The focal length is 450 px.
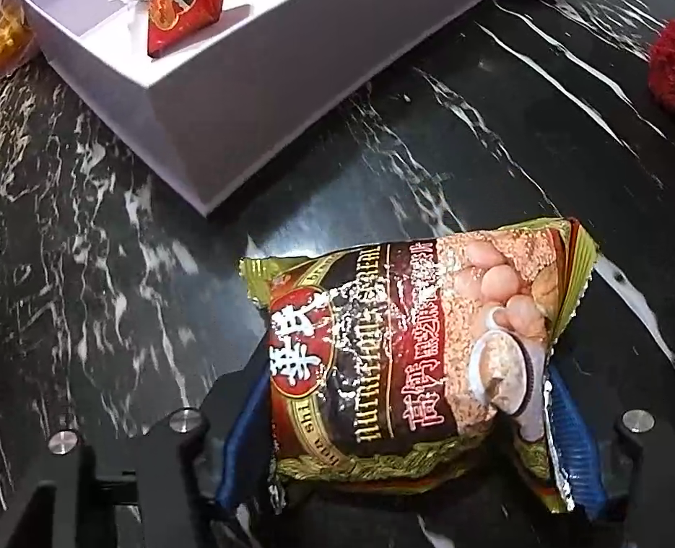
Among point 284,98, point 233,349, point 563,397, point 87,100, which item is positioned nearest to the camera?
point 563,397

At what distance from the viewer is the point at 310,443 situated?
90 millimetres

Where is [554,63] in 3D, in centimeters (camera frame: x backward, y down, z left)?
(-18.2, -10.4, -10.6)

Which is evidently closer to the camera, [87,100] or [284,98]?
[284,98]

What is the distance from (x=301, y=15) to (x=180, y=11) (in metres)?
0.107

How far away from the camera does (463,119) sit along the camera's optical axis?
0.168m

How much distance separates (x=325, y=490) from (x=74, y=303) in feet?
0.363

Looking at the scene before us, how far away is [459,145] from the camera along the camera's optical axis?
0.161 metres

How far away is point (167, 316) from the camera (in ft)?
0.461

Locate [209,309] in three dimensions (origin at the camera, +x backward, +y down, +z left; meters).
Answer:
(-0.140, 0.012, 0.042)

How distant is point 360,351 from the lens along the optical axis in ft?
0.292

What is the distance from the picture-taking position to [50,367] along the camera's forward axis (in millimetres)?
135

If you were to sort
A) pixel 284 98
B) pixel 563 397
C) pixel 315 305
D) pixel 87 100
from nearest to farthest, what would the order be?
pixel 563 397, pixel 315 305, pixel 284 98, pixel 87 100

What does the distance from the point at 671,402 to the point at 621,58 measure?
184mm

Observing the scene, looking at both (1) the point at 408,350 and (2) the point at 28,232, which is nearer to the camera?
(1) the point at 408,350

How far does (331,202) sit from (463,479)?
100 millimetres

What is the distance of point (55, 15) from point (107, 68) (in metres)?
0.181

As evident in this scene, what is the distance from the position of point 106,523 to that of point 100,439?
6.3cm

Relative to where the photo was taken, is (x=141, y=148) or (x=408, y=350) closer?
(x=408, y=350)

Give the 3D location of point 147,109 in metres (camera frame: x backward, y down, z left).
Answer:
(-0.120, -0.048, 0.060)

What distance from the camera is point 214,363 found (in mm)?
131

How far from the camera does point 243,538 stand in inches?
4.16

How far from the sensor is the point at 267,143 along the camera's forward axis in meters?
0.162
